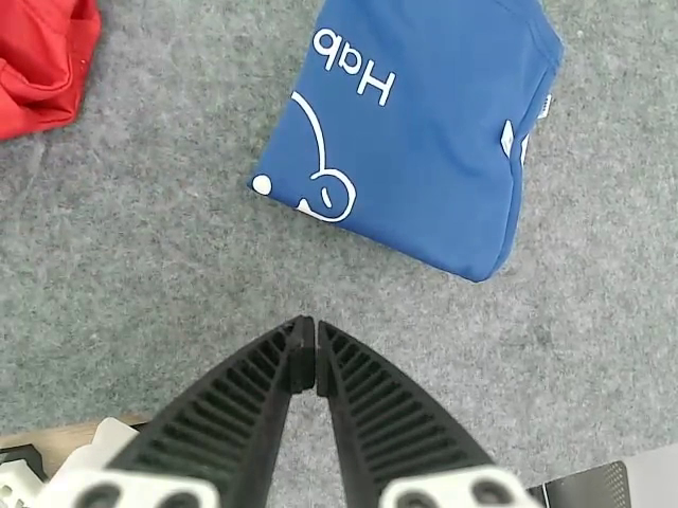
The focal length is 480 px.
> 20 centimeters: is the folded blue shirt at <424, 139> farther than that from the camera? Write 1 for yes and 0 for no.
1
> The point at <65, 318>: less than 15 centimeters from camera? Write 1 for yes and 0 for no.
0
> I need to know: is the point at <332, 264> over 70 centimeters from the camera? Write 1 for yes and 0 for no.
0
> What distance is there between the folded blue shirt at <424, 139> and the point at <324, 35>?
Roughly 7.3 centimeters.
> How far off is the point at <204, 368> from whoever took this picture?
Approximately 25.5 centimeters.
